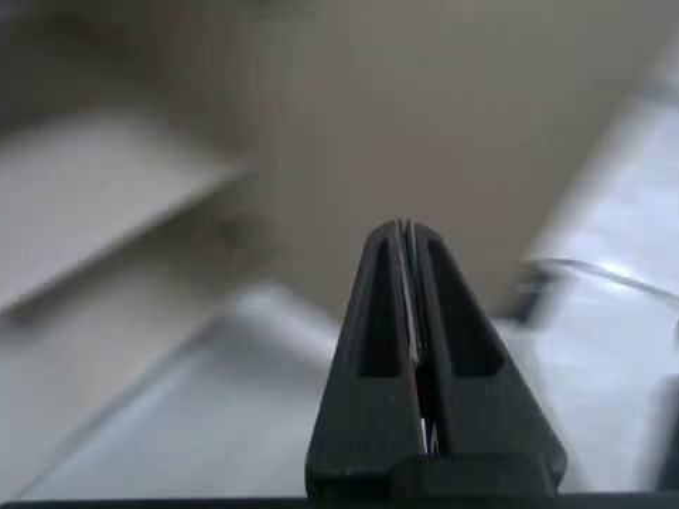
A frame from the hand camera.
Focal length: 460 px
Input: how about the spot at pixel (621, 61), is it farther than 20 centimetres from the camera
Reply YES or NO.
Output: YES
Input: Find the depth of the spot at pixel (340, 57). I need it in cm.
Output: Roughly 42.7 centimetres
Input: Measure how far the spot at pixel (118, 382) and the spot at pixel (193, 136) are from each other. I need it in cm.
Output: Roughly 35.5 centimetres
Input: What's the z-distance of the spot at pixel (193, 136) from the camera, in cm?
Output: Roughly 61.2 centimetres
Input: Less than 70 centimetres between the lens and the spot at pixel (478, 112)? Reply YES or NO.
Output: YES
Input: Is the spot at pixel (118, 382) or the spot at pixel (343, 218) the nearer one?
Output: The spot at pixel (343, 218)
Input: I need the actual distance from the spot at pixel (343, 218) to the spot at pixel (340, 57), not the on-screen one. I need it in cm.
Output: Roughly 19.4 centimetres
